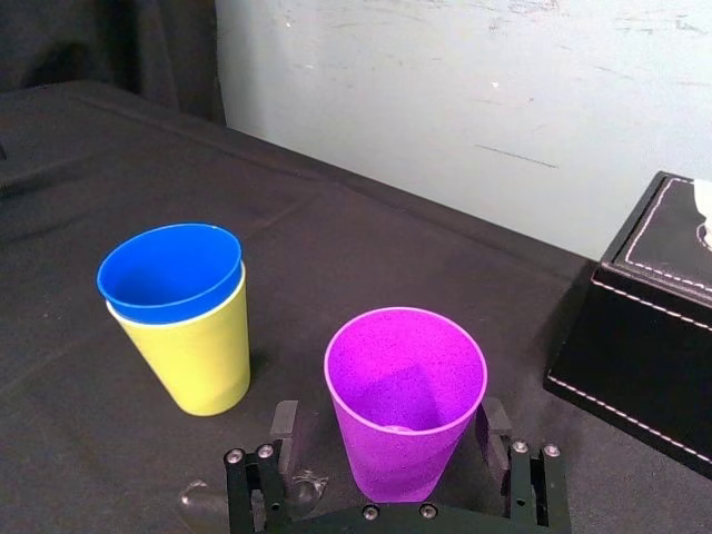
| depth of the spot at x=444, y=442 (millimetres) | 166 |
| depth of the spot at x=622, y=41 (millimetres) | 477 |
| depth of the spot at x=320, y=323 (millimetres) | 301 |
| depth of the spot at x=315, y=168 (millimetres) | 480 |
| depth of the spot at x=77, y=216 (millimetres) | 403 |
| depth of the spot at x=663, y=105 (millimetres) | 481 |
